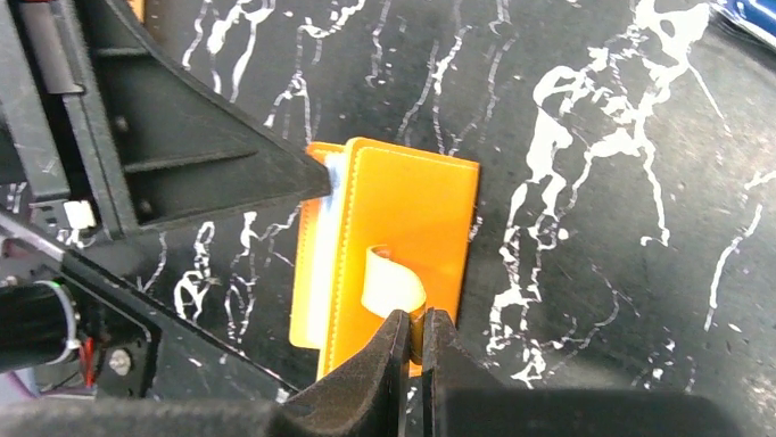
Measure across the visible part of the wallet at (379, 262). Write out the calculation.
Physical size ≈ 7.8 cm
Opposite edges: (297, 253), (463, 272)
Size in pixels = √((463 - 297)² + (272 - 253)²) = 167 px
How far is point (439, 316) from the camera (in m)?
0.134
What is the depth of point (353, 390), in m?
0.083
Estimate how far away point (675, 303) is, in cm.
20.8
